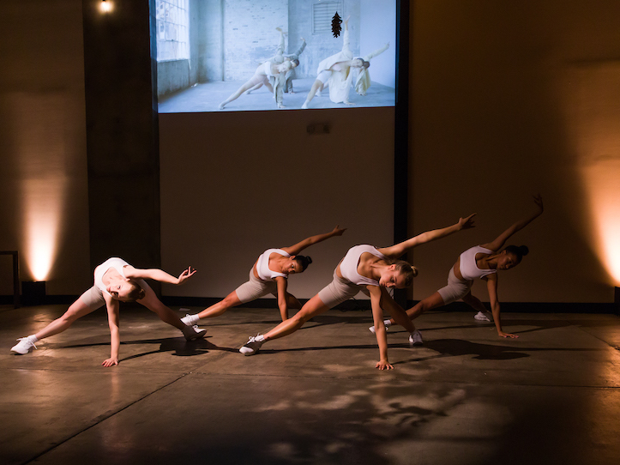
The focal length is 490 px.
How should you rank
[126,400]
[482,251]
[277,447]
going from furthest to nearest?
[482,251], [126,400], [277,447]

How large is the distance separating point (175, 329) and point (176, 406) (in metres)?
2.64

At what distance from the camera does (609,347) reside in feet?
13.6

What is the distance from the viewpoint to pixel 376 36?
641 cm

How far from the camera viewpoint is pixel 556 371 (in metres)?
3.41

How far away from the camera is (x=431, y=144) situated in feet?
20.7

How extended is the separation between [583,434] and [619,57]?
5405 mm

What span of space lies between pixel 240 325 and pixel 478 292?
3070mm

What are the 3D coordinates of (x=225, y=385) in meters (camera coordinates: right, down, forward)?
(-0.54, 0.98, 3.20)

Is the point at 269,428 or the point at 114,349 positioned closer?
the point at 269,428

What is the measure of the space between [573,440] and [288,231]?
187 inches

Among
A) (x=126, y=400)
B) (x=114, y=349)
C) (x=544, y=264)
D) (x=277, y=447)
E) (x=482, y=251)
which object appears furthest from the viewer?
(x=544, y=264)

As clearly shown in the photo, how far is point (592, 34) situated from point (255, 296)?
517 cm

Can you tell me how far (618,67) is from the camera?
5.96m

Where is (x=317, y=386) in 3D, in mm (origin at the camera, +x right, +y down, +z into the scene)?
(51, 980, 3151)

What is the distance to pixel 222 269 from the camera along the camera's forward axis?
6.81m

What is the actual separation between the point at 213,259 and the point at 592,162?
16.6 ft

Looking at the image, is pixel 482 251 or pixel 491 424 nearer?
pixel 491 424

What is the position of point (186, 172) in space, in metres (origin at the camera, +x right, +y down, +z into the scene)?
(-1.70, -0.82, 6.91)

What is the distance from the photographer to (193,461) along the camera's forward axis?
6.93 ft

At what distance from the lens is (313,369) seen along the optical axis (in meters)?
3.58

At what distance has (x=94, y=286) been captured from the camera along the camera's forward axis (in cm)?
415
